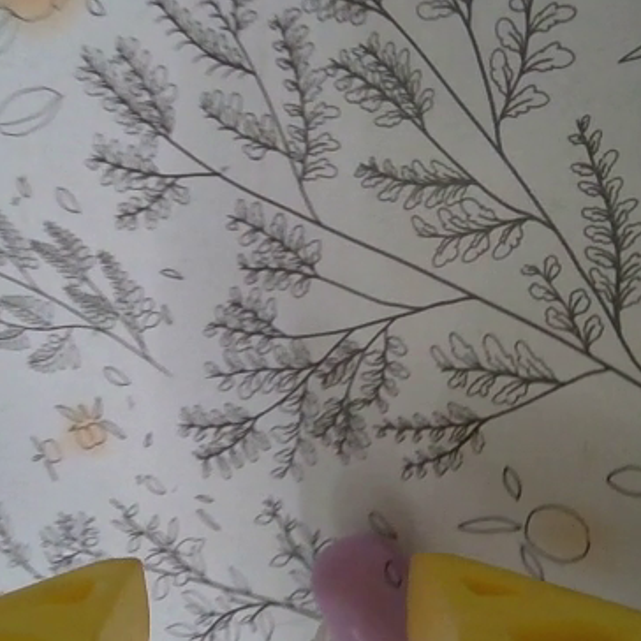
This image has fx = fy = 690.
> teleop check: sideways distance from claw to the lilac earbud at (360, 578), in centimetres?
1.4 to the right
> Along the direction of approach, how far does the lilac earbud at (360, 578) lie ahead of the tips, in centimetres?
1.4
